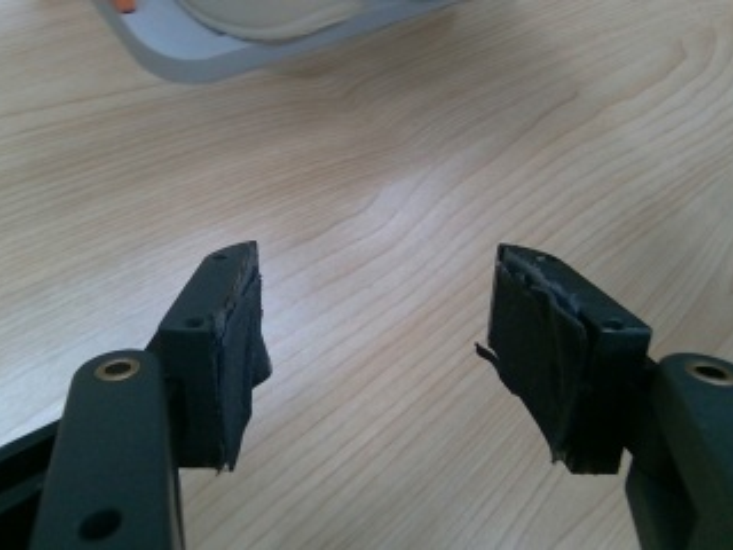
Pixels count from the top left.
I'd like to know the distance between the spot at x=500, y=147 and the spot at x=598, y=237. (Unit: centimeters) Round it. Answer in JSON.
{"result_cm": 6}
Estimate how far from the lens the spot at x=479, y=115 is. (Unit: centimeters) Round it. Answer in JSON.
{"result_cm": 25}
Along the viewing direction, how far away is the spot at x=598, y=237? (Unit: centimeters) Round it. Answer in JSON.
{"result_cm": 24}
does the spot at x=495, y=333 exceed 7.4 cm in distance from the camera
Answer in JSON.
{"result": true}
